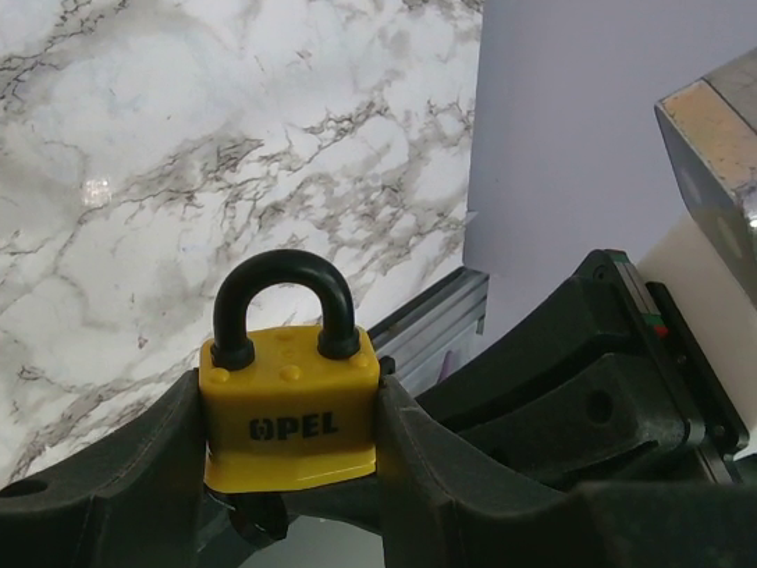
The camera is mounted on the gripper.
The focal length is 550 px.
<question>Sweeping your gaze down the frame from its upper edge, which would you notice first, the padlock or the black shackle?</question>
<answer>The black shackle.</answer>
<question>If the screen darkens row by row starting at the bottom, which of the black shackle or the padlock goes dark first?</question>
<answer>The padlock.</answer>
